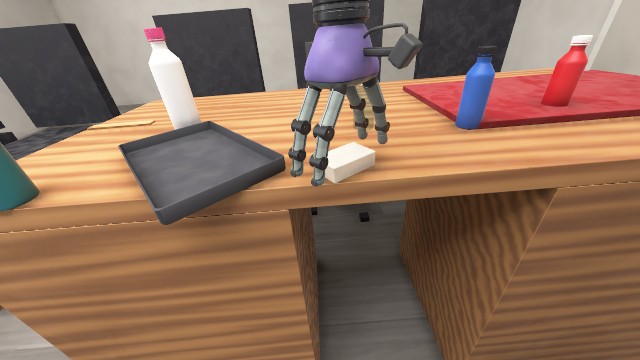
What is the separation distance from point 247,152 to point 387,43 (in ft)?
15.499

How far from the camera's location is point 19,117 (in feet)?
10.821

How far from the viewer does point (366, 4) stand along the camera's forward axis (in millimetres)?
241

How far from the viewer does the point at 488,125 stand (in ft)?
1.511

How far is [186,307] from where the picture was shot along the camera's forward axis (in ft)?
1.553

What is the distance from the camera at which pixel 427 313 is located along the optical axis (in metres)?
0.884

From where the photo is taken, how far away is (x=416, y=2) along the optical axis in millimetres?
4006

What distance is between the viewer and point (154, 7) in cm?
390.4

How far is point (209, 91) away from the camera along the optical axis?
54.86 inches

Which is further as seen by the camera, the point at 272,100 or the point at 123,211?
the point at 272,100

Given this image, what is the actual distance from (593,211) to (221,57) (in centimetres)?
151.4

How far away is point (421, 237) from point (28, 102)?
2203 millimetres

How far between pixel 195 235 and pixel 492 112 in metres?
0.606

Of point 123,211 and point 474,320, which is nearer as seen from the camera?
point 123,211

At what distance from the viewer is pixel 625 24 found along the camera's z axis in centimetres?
172.6

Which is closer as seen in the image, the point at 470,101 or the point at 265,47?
the point at 470,101

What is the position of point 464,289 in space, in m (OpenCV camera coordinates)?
(0.376, 0.285, 0.628)

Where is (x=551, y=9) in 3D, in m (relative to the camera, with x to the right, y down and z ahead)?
(2.213, -1.630, 2.309)

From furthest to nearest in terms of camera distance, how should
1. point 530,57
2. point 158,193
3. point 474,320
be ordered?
point 530,57 > point 474,320 > point 158,193

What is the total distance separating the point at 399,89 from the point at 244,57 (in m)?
0.918

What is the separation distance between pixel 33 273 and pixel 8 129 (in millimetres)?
4615

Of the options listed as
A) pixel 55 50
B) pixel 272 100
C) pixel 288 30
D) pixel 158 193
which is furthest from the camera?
pixel 288 30

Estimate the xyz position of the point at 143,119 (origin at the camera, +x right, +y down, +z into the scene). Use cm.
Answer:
(-51.7, -17.7, 70.7)
